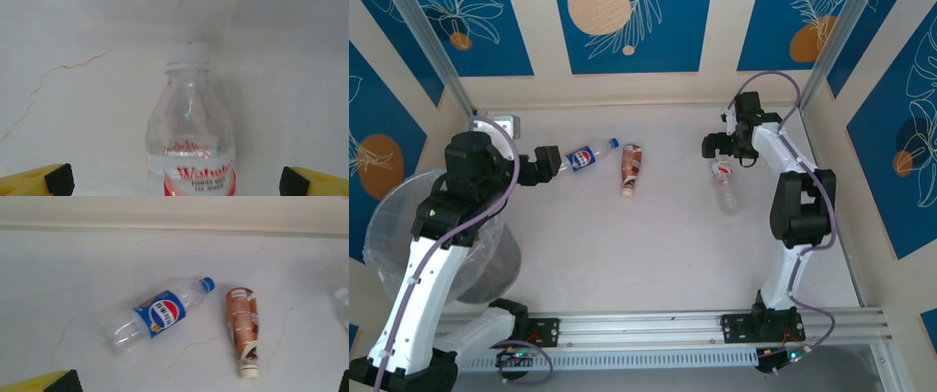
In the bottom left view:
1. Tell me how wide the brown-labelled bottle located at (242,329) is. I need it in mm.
roughly 50 mm
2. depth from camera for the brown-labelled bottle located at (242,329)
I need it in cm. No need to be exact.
roughly 47 cm
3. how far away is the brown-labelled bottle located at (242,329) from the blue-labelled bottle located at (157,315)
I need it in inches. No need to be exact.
roughly 6 in
